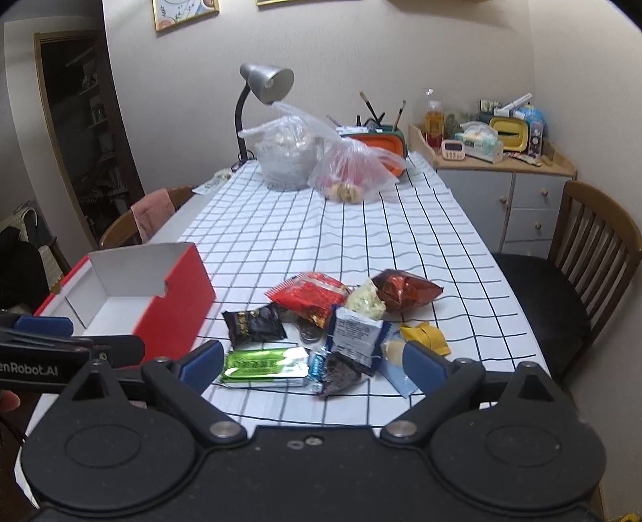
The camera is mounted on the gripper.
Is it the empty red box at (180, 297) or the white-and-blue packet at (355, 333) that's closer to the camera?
the white-and-blue packet
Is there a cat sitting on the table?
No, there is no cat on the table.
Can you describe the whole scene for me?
A robot gripper faces a long table covered with a white cloth with a dark grid pattern, where a pile of colourful packets lies near an open box. A desk lamp and filled plastic bags stand at the far end. Wooden chairs are at the sides, and a grey cabinet with items on top is in the back corner.
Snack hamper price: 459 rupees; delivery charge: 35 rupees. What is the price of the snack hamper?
459 rupees
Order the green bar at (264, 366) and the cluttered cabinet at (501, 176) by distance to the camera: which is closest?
the green bar
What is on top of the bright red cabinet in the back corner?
The cabinet is grey, not red; bottles and other small items are on it.
